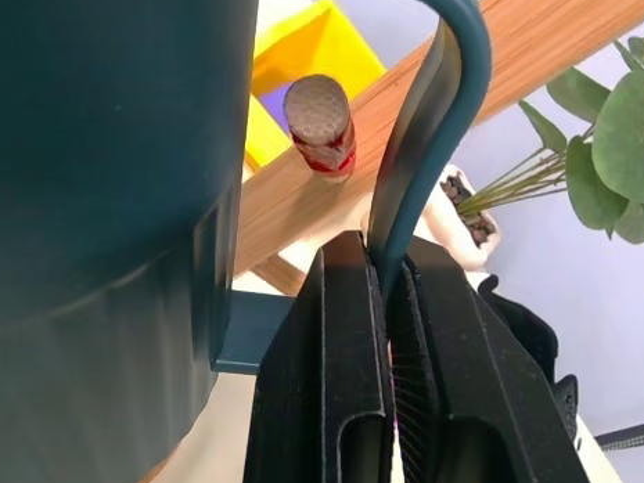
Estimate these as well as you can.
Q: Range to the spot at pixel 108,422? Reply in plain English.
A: The spot at pixel 108,422 sits 87 mm from the camera.
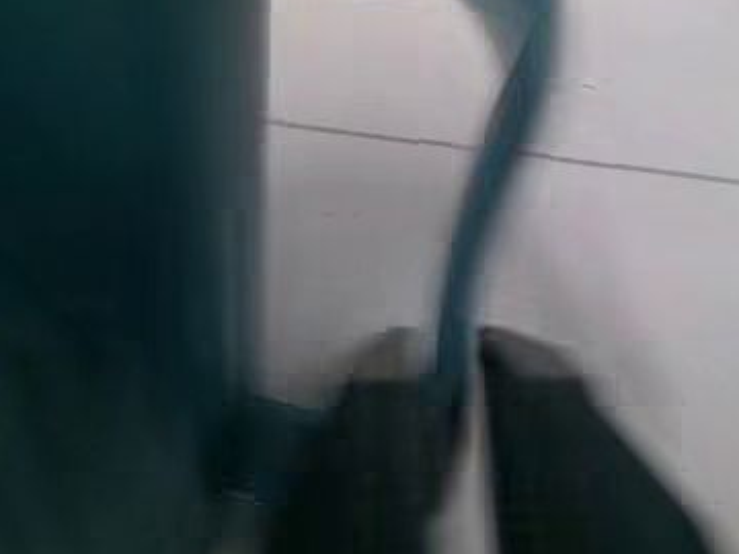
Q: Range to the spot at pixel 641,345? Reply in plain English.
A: The spot at pixel 641,345 sits 139 mm from the camera.
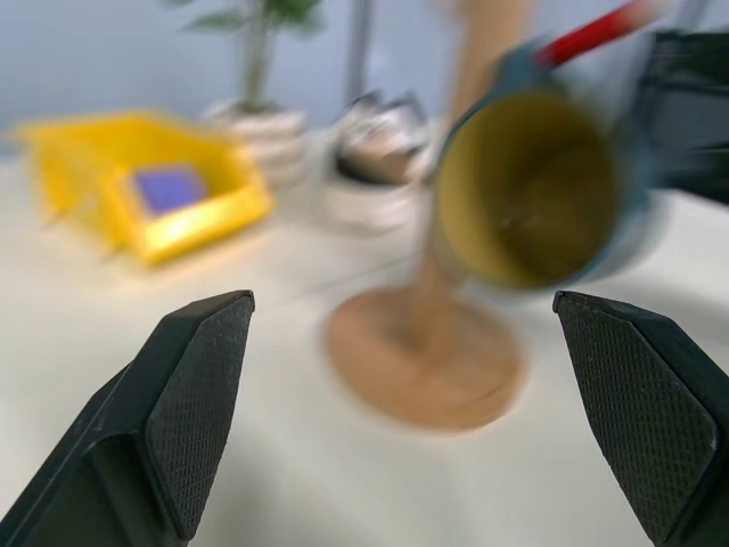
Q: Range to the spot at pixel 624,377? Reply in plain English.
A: The spot at pixel 624,377 sits 77 mm from the camera.
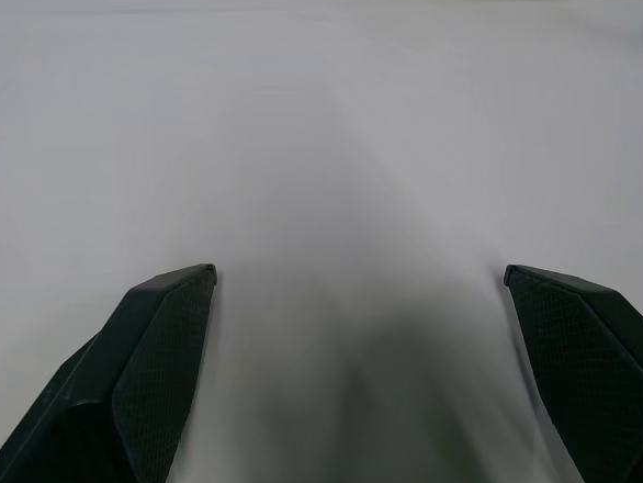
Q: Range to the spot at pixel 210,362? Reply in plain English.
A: The spot at pixel 210,362 sits 95 mm from the camera.
